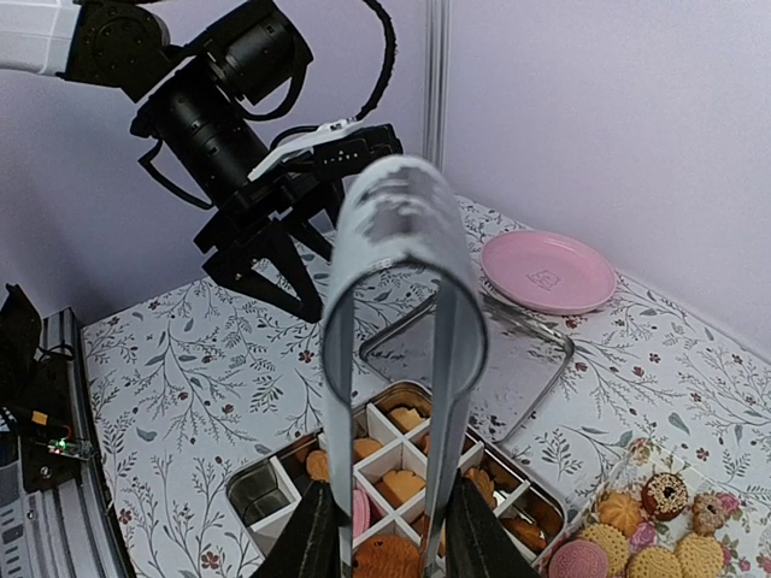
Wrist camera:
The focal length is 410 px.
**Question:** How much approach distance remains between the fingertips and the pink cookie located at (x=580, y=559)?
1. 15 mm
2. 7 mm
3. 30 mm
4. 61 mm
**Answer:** 4

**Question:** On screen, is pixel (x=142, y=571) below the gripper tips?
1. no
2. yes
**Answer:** 2

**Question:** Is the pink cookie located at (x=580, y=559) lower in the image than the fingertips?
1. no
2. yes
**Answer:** 2

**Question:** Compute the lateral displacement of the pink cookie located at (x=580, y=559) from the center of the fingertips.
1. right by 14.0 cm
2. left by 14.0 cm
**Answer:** 1

